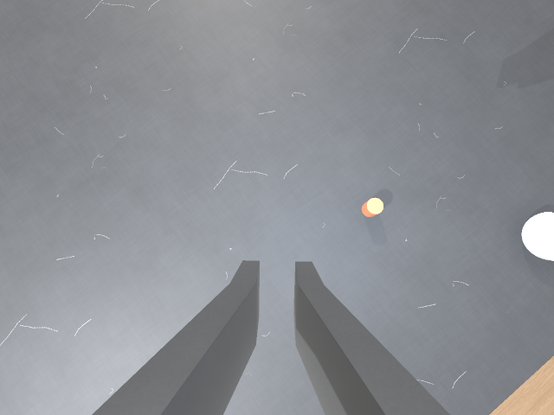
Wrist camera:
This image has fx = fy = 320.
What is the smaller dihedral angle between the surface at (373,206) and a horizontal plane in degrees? 1
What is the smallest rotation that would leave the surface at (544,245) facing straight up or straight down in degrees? 0
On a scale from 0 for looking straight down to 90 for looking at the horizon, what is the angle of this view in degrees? 10
